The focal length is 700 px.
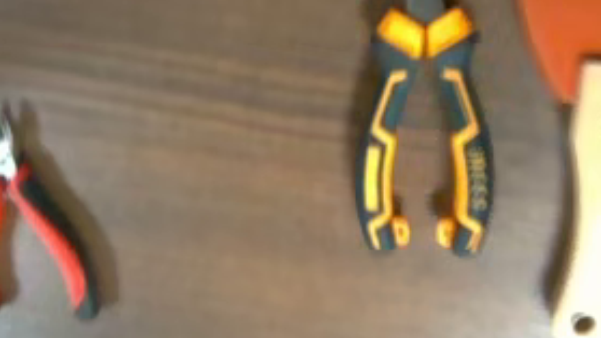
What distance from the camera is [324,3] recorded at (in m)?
0.295

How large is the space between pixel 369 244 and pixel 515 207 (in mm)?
67

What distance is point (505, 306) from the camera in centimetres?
31.6

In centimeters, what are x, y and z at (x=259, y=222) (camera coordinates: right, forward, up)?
(-1.8, 33.1, -2.5)

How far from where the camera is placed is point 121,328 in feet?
1.200

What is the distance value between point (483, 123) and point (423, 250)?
0.070 m

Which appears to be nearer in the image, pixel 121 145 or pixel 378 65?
pixel 378 65

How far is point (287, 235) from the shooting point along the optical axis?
1.082ft

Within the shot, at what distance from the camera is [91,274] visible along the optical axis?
0.359 meters

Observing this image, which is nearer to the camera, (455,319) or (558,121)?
(558,121)

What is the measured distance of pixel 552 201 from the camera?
297 mm

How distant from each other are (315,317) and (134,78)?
141 mm

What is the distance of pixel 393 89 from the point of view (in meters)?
0.279

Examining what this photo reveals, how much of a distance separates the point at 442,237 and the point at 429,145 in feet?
0.133

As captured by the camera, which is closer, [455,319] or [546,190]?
[546,190]

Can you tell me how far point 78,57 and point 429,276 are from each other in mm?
190

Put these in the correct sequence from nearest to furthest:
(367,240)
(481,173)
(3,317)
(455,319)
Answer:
(481,173)
(367,240)
(455,319)
(3,317)

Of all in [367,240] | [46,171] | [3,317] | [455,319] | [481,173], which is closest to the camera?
[481,173]

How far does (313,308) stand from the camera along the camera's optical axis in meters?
0.338

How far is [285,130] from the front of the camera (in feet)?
1.033

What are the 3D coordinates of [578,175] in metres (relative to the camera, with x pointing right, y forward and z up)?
(0.115, 0.281, -0.003)

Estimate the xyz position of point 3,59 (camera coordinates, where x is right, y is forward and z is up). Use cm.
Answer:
(-13.8, 33.5, 5.2)

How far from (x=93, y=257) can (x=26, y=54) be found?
4.05 inches
